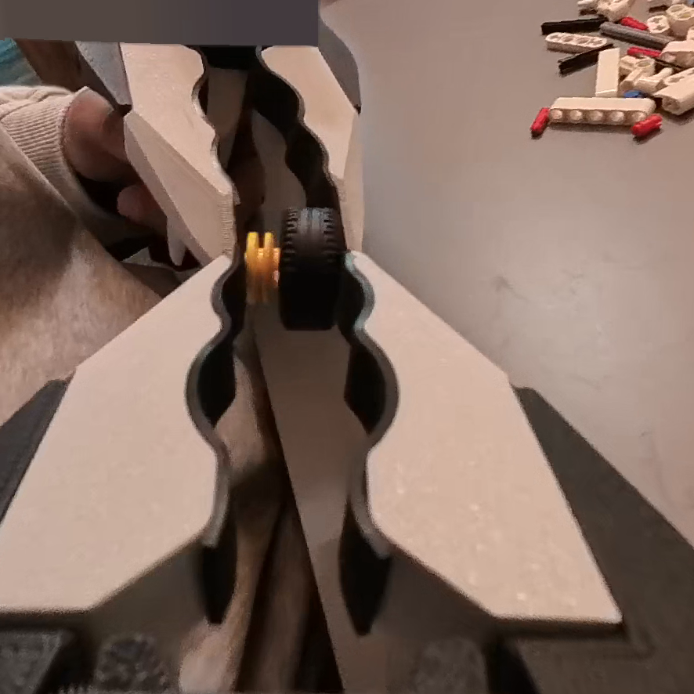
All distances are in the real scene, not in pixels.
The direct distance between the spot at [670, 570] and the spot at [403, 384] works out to four centimetres.
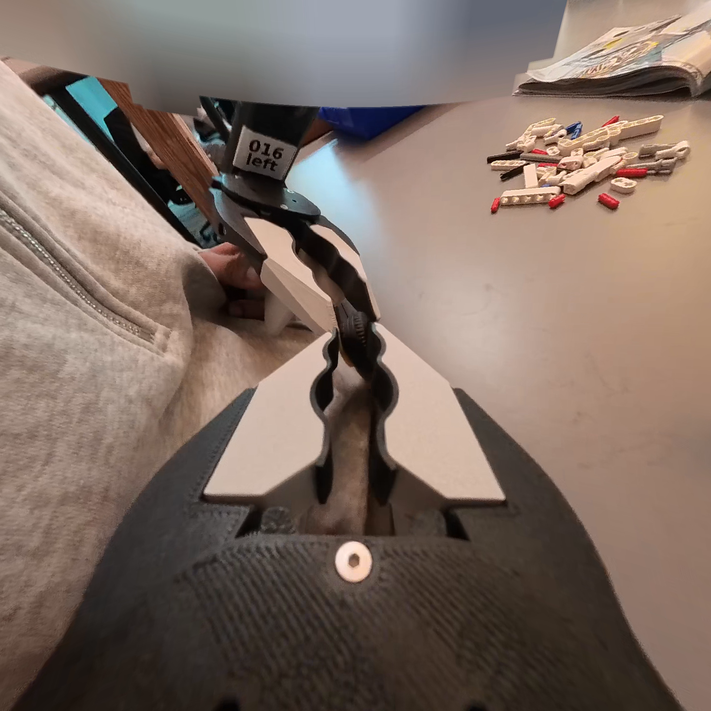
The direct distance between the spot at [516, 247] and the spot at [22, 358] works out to twenty-five centimetres.
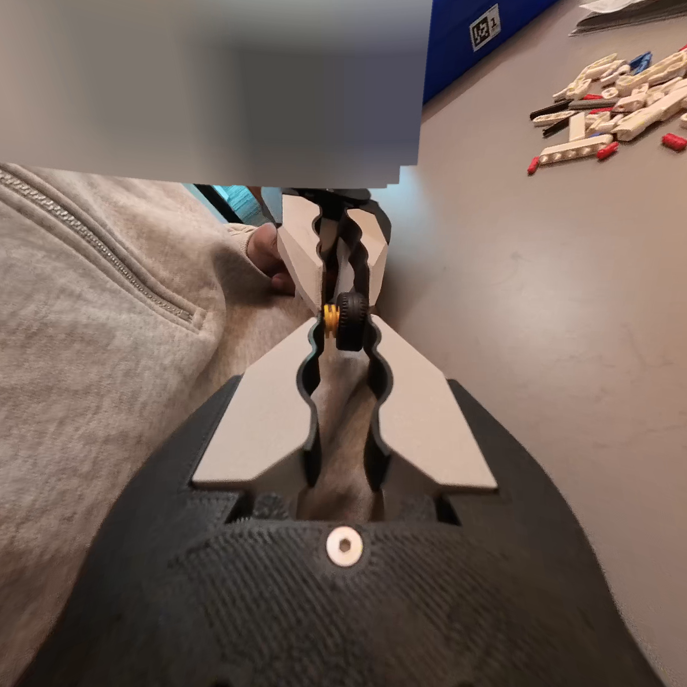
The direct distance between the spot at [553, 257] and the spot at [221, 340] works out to twenty centimetres.
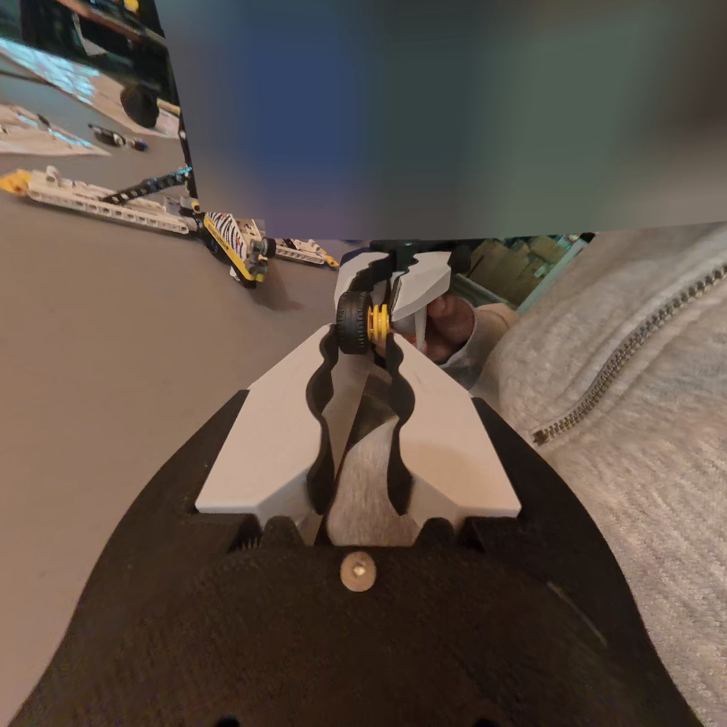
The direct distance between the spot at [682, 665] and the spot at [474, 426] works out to seven centimetres.
